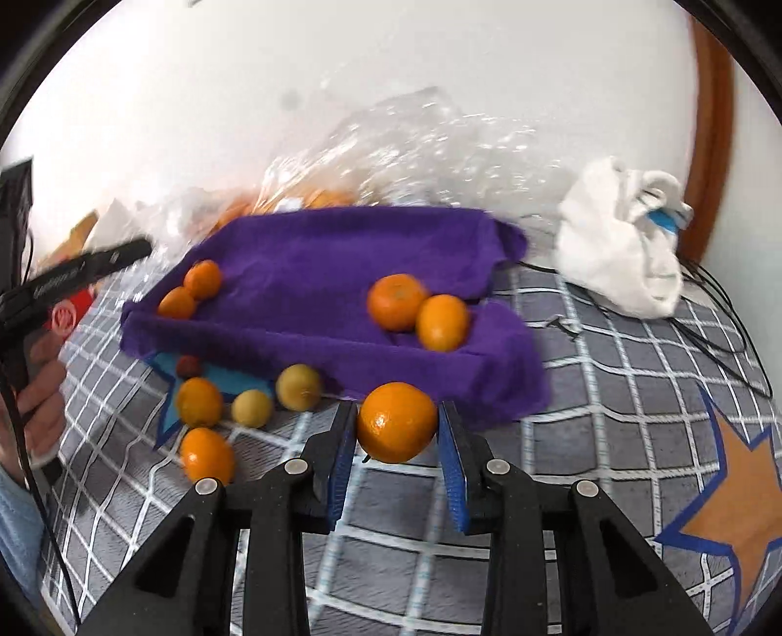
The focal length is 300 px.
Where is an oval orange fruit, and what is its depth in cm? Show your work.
Pixel: (397, 416)
Edge pixels: (373, 458), (417, 388)
Apparent span = sqrt((417 - 373)^2 + (458 - 388)^2) = 83 px
Actual span ≈ 3.2 cm
Depth = focal length * actual span / apparent span = 300 * 3.2 / 83 = 11.6 cm
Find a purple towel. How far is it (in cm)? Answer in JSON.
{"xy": [299, 274], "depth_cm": 28.3}
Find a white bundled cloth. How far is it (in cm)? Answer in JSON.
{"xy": [623, 219], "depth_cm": 19.2}
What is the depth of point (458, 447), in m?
0.084
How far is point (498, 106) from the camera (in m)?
0.312
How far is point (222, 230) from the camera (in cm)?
33.6
